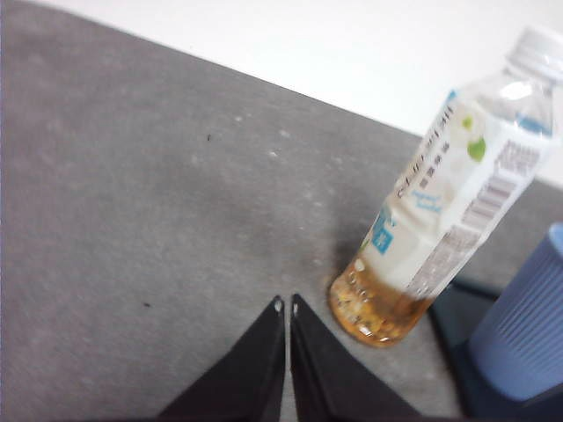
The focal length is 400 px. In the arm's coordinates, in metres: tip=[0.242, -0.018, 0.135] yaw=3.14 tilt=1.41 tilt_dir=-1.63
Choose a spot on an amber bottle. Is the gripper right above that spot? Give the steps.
Amber bottle: at (439, 199)
Going straight down, the gripper lands: below the picture
Gap right in the picture ≈ 0.090 m
Gap up in the picture ≈ 0.112 m
Picture right, in the arm's axes = (cos(yaw), sin(yaw)) = (cos(3.14), sin(3.14)) = (-1.000, 0.002)
Picture up, in the arm's axes = (-sin(yaw), cos(yaw)) = (-0.002, -1.000)
Move = gap right × picture right + gap up × picture up = 0.090 × (-1.000, 0.002) + 0.112 × (-0.002, -1.000) = (-0.090, -0.112) m
New position = tip + move = (0.242, -0.018) + (-0.090, -0.112) = (0.152, -0.130) m
Length of the move = √((-0.090)² + (-0.112)²) = 0.144 m
Lined up (within 0.02 m)? 0.144 ≥ 0.02, so no
